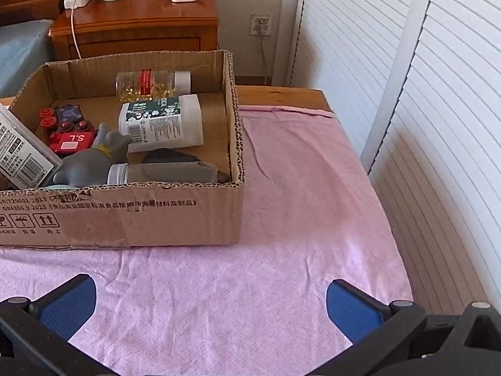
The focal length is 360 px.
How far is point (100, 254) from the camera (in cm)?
30.9
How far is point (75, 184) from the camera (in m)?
0.30
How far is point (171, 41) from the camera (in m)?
0.92
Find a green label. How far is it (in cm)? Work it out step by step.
Pixel: (153, 108)
Opposite edges: (126, 112), (179, 105)
Size in pixels = √((179 − 126)² + (112 − 105)²) = 53 px
Physical size ≈ 5.5 cm
Depth = focal length × physical size ÷ size in pixels = 360 × 5.5 ÷ 53 = 37.4 cm
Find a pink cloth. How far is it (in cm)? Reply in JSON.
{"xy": [244, 308], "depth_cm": 27.9}
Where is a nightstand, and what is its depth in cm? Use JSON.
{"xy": [153, 23], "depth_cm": 86.9}
